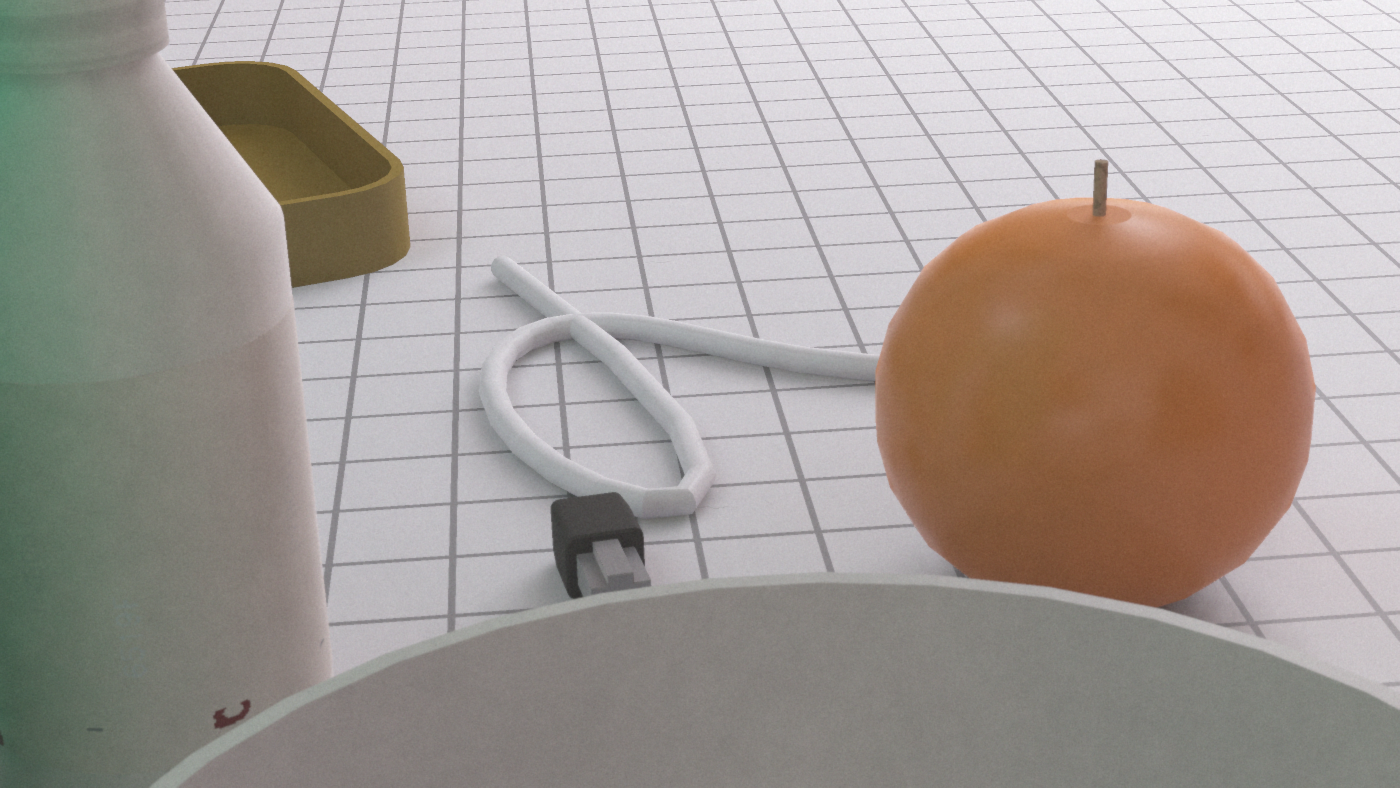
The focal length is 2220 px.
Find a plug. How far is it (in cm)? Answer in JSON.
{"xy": [597, 545], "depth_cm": 43.0}
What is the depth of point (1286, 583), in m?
0.434
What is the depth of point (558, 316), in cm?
56.2
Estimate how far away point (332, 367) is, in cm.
55.2
